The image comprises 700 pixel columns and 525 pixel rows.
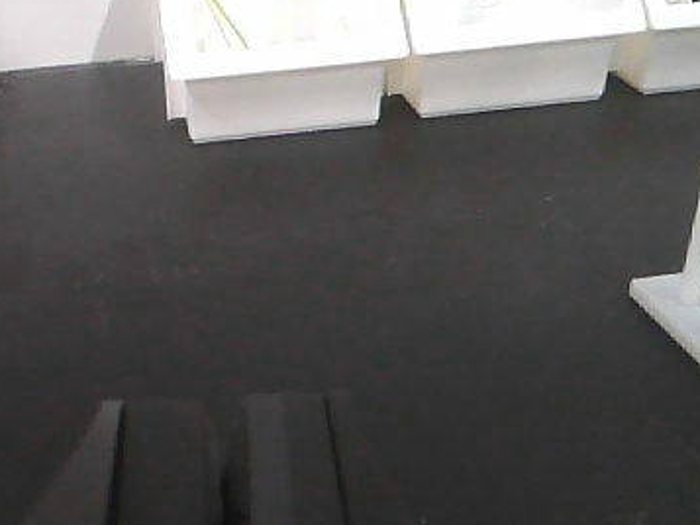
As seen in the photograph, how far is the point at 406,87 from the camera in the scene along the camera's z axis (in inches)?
26.83

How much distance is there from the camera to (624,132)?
644 millimetres

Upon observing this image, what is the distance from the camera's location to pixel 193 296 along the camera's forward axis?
47.1 centimetres

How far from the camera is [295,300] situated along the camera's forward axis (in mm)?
467

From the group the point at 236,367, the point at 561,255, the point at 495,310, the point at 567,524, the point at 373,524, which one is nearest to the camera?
the point at 373,524

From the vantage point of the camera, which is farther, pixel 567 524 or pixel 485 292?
pixel 485 292

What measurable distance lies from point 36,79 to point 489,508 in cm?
56.2

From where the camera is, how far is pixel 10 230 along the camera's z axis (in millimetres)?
531

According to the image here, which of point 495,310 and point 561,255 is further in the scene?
point 561,255

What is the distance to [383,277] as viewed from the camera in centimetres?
48.8

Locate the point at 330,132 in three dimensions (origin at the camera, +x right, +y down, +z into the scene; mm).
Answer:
(-13, -88, 650)

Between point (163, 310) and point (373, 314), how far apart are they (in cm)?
10.0

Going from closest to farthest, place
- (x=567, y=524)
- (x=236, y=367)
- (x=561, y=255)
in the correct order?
(x=567, y=524), (x=236, y=367), (x=561, y=255)

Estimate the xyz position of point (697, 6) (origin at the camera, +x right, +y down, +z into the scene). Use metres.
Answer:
(0.223, -0.167, 0.662)

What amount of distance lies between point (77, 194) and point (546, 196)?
0.275m

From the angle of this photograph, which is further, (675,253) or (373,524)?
(675,253)

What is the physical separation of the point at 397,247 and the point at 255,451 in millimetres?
418

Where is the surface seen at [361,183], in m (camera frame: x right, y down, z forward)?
(0.007, -0.048, 0.582)

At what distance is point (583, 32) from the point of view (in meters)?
0.644

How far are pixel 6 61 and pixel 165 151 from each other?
249 mm

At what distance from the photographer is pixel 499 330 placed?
17.66 inches

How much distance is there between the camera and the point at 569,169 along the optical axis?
597mm

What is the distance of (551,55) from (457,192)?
0.153 metres
